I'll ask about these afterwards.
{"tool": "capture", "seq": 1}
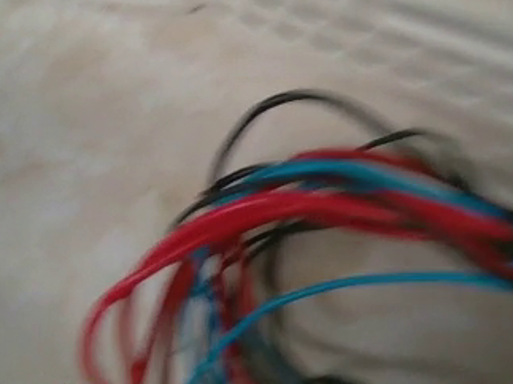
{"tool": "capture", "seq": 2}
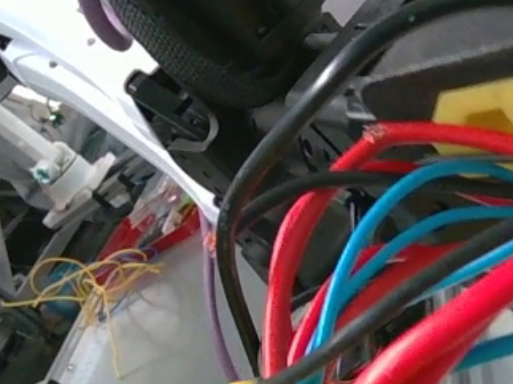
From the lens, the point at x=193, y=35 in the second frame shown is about 19.7 cm away.
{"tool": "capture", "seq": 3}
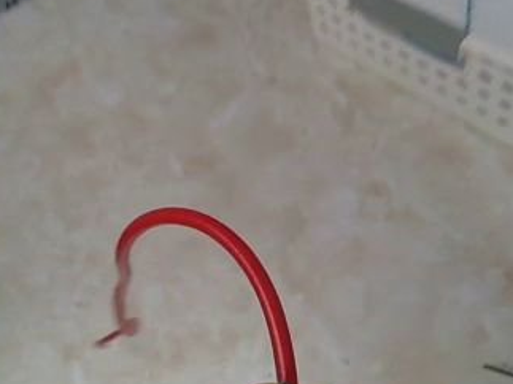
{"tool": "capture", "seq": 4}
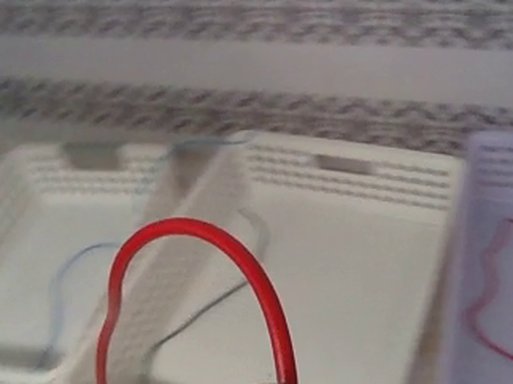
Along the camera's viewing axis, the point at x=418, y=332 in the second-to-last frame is 33.0 cm out.
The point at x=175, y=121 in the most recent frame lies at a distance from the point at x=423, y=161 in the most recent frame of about 32.4 cm.
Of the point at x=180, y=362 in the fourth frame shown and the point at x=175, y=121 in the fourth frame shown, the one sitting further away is the point at x=175, y=121 in the fourth frame shown.
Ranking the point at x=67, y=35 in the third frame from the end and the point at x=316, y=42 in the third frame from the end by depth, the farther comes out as the point at x=67, y=35 in the third frame from the end.
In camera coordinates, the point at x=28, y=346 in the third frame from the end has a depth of 338.2 cm.
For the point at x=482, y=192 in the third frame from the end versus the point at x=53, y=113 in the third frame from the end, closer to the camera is the point at x=482, y=192 in the third frame from the end.
